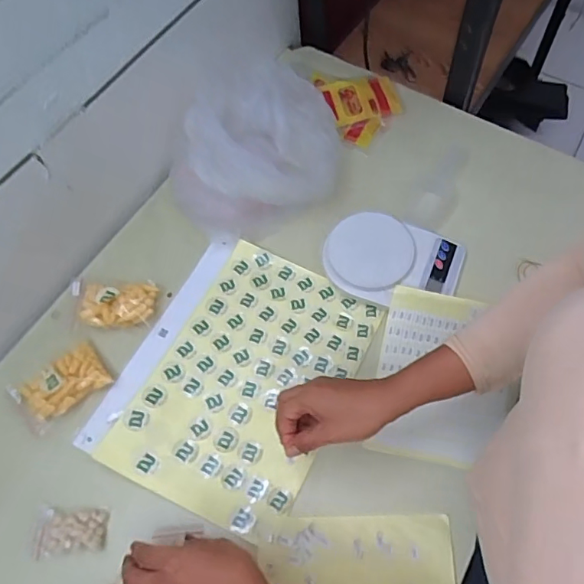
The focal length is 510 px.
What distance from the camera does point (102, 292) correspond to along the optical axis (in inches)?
26.74

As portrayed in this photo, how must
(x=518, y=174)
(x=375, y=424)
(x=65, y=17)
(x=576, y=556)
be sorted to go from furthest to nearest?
1. (x=518, y=174)
2. (x=65, y=17)
3. (x=375, y=424)
4. (x=576, y=556)

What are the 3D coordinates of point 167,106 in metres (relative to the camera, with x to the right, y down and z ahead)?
(-0.163, -0.252, 0.723)

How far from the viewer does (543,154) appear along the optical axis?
30.28 inches

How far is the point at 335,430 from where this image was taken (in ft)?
1.601

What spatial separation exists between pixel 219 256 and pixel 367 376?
26.2 centimetres

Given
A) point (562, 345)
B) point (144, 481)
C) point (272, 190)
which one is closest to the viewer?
point (562, 345)

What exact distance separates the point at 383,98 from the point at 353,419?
1.839 ft

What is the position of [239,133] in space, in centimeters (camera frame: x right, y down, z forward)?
(-7.1, -23.2, 76.6)

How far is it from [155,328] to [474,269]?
484 mm

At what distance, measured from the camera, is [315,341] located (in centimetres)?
66.0

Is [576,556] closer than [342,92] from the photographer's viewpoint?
Yes

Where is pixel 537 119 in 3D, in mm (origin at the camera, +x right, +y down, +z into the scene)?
(791, -550, 1545)

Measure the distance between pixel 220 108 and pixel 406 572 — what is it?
2.084 feet

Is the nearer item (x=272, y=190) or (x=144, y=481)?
(x=144, y=481)

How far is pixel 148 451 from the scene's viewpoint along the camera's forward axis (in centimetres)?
60.9

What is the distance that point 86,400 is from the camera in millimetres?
643

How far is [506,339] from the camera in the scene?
0.443 meters

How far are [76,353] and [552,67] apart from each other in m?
1.995

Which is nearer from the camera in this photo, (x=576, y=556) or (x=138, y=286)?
(x=576, y=556)

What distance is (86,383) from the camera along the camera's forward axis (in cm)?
63.5

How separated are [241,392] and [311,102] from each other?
0.432 m

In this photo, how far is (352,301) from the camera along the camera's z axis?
67.9 cm
